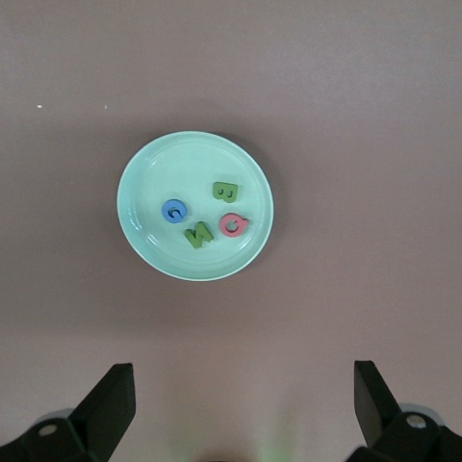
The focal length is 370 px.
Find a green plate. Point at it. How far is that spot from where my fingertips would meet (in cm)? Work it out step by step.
Where the fingertips would meet: pixel (244, 368), depth ≈ 16.4 cm
Green plate: pixel (184, 183), depth ≈ 48.3 cm
Ahead = object depth - fingertip depth = 48.3 - 16.4 = 31.9 cm
Right of the fingertips ≈ -9.9 cm
Down from the fingertips ≈ -12.3 cm
Distance = sqrt(ahead^2 + right^2 + down^2) = sqrt(31.9^2 + (-9.9)^2 + (-12.3)^2) = 35.6 cm
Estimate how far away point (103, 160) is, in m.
0.476
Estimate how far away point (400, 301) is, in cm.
54.6
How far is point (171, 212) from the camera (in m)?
0.495
